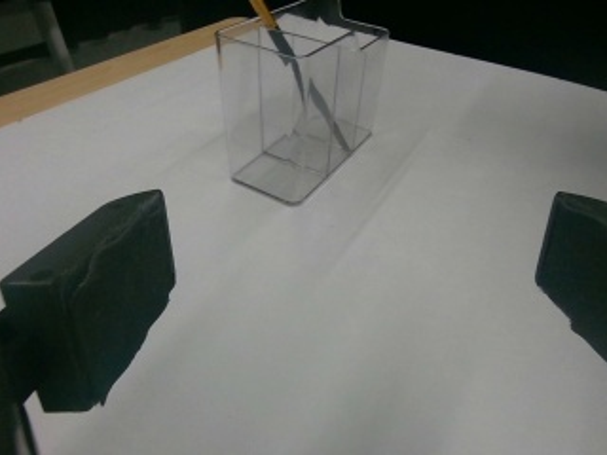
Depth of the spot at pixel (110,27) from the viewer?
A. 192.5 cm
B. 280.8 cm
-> A
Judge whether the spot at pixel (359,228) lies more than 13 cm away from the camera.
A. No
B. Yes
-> B
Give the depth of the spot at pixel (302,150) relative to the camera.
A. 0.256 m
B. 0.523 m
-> A
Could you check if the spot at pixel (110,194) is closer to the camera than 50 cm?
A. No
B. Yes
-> B
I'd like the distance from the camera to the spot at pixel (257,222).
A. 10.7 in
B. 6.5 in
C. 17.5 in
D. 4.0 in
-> A
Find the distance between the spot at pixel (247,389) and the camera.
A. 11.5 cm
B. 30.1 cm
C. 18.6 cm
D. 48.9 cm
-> C
